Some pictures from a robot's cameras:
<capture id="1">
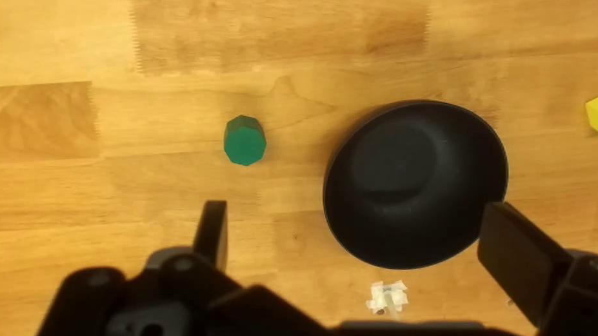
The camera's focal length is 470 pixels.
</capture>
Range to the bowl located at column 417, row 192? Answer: About 513 mm
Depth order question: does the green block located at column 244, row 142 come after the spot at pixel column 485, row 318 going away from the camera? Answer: No
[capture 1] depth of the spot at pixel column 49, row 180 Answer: About 461 mm
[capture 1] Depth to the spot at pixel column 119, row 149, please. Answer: About 458 mm
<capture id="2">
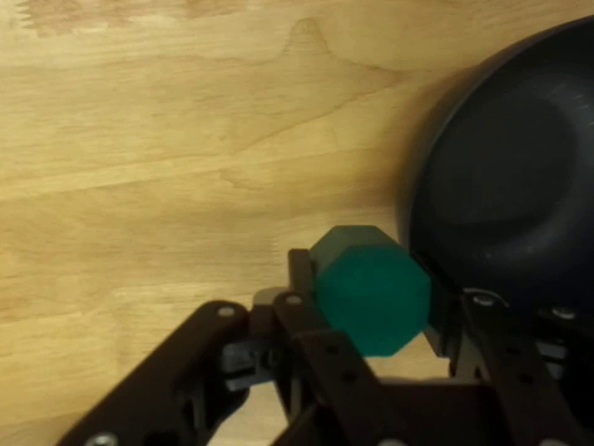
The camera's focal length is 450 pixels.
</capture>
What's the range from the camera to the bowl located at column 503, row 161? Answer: About 276 mm
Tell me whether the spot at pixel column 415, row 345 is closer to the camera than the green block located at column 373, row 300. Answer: No
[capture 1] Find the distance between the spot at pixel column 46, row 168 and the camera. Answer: About 457 mm
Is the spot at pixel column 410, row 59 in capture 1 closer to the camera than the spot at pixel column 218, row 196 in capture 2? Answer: No
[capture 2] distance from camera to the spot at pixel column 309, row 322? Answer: About 115 mm
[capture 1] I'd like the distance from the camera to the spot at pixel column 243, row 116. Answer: About 455 mm
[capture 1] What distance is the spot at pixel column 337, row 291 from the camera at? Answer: About 562 mm
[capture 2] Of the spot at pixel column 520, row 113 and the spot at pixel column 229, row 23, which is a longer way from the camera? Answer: The spot at pixel column 520, row 113
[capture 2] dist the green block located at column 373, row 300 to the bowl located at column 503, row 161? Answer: About 170 mm
